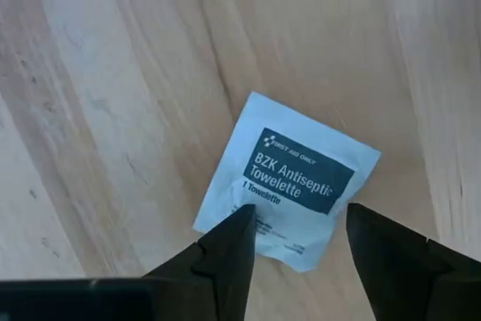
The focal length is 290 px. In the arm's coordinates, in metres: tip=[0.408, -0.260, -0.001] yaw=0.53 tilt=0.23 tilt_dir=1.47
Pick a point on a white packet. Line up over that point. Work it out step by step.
White packet: at (296, 168)
Where the gripper would land: (298, 213)
Gap right in the image ≈ -0.002 m
Gap up in the image ≈ 0.019 m
Image right, in the arm's axes = (cos(yaw), sin(yaw)) = (cos(0.53), sin(0.53)) = (0.863, 0.506)
Image up, in the arm's axes = (-sin(yaw), cos(yaw)) = (-0.506, 0.863)
Move = gap right * image right + gap up * image up = -0.002 * (0.863, 0.506) + 0.019 * (-0.506, 0.863) = (-0.011, 0.015) m
Goal = tip + move = (0.408, -0.260) + (-0.011, 0.015) = (0.397, -0.245) m
Length of the move = sqrt((-0.011)^2 + 0.015^2) = 0.019 m
Lined up before the move (within 0.02 m)? 0.019 < 0.02, so yes
